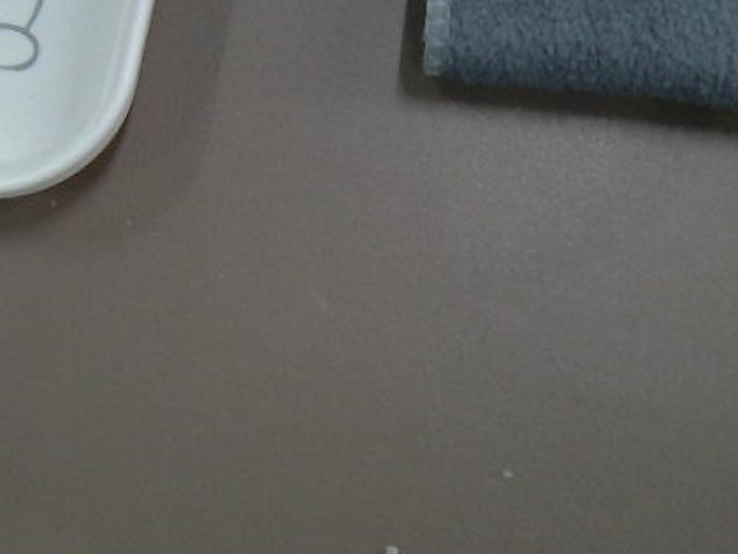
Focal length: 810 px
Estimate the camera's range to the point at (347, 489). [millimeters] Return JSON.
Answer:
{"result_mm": 187}
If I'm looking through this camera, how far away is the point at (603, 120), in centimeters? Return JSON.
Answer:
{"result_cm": 20.7}
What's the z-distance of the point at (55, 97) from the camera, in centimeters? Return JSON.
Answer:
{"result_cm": 20.1}
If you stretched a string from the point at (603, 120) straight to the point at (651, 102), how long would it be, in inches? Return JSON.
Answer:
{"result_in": 0.5}
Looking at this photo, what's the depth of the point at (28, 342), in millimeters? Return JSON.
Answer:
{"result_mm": 190}
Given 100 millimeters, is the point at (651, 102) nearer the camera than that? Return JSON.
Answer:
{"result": false}
